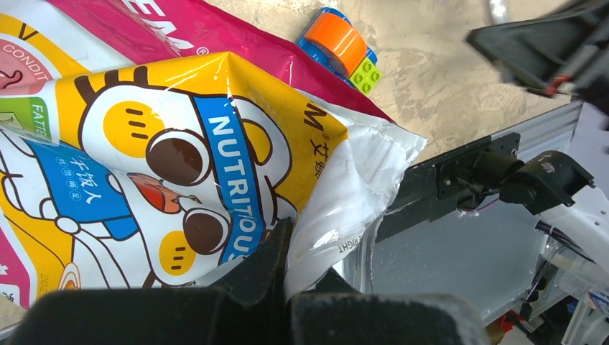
The camera is separated from the spot at (x=394, y=233) by 522 mm.
The range from the camera to the spot at (x=439, y=72) is 442 mm.
Of the spot at (x=459, y=225) and the spot at (x=470, y=54), the one sitting further away is the spot at (x=459, y=225).
The depth of the spot at (x=535, y=191) is 436 mm.
The 3D distance between the spot at (x=459, y=225) and the spot at (x=439, y=72) comes to 314 mm.
